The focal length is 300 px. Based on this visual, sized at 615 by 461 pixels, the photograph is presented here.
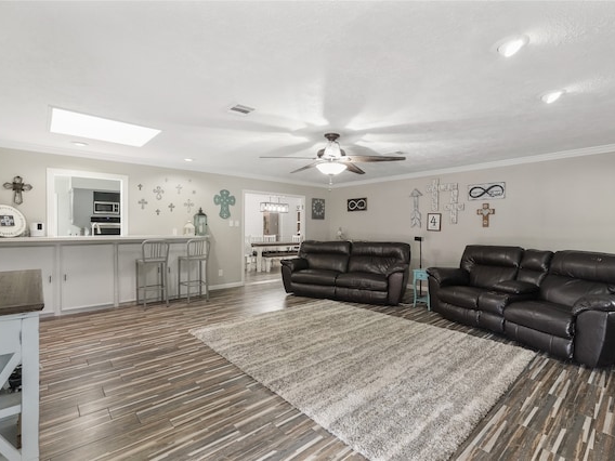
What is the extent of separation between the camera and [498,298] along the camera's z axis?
138 inches

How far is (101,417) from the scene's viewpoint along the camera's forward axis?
2110mm

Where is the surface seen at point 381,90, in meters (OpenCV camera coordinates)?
(0.61, -1.15, 2.47)

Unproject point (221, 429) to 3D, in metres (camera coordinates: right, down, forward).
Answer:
(-0.55, 1.29, 1.97)

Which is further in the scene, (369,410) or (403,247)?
(403,247)

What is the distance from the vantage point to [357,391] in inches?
93.4

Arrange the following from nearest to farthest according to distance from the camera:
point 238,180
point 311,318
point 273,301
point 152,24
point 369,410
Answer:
point 152,24
point 369,410
point 311,318
point 273,301
point 238,180

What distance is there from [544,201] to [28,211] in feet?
24.7

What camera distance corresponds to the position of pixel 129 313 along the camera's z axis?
457 cm

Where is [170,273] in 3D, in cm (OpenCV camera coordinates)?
(-241, 76, 541)

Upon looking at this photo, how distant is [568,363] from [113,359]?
4.42 meters

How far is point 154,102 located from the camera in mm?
2778

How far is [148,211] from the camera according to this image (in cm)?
533

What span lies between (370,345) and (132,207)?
4.40 m

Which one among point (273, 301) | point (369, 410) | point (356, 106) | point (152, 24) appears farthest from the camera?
point (273, 301)

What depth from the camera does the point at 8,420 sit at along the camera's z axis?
4.94ft

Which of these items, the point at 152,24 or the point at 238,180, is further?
the point at 238,180

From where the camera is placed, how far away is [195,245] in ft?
18.4

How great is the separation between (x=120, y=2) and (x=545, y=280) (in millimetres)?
4868

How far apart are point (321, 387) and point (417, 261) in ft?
14.4

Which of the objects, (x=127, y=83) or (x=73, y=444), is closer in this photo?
(x=73, y=444)

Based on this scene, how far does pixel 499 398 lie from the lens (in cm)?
226

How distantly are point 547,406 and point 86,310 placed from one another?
18.5ft
